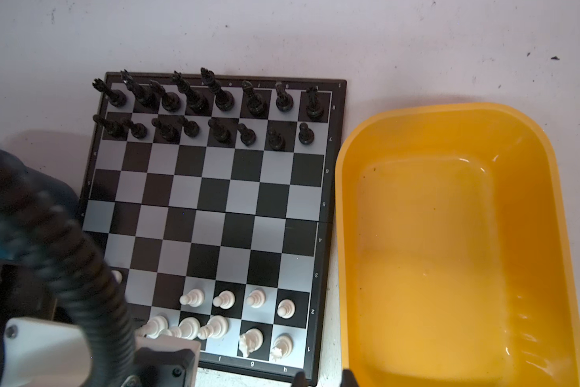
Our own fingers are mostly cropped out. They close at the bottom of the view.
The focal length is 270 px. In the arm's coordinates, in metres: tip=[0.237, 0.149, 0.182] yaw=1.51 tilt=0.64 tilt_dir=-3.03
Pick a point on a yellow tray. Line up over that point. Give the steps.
Yellow tray: pixel (465, 357)
Spot straight below the gripper: (338, 317)
Gap right in the picture ≈ 0.116 m
Gap up in the picture ≈ -0.031 m
Picture right, in the arm's axes = (cos(yaw), sin(yaw)) = (cos(1.51), sin(1.51)) = (0.061, 0.998)
Picture up, in the arm's axes = (-sin(yaw), cos(yaw)) = (-0.998, 0.061)
Move = gap right * picture right + gap up * picture up = 0.116 * (0.061, 0.998) + (-0.031) * (-0.998, 0.061) = (0.038, 0.114) m
New position = tip + move = (0.237, 0.149) + (0.038, 0.114) = (0.275, 0.263) m
Length of the move = sqrt(0.038^2 + 0.114^2) = 0.120 m
Lined up before moving (within 0.02 m)? 0.120 >= 0.02, so no
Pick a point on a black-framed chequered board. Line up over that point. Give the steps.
Black-framed chequered board: pixel (204, 213)
Spot straight below the gripper: (338, 317)
Gap right in the picture ≈ -0.136 m
Gap up in the picture ≈ 0.098 m
Picture right, in the arm's axes = (cos(yaw), sin(yaw)) = (cos(1.51), sin(1.51)) = (0.061, 0.998)
Picture up, in the arm's axes = (-sin(yaw), cos(yaw)) = (-0.998, 0.061)
Move = gap right * picture right + gap up * picture up = -0.136 * (0.061, 0.998) + 0.098 * (-0.998, 0.061) = (-0.106, -0.130) m
New position = tip + move = (0.237, 0.149) + (-0.106, -0.130) = (0.131, 0.019) m
Length of the move = sqrt((-0.106)^2 + (-0.130)^2) = 0.168 m
Lined up before moving (within 0.02 m)? 0.168 >= 0.02, so no
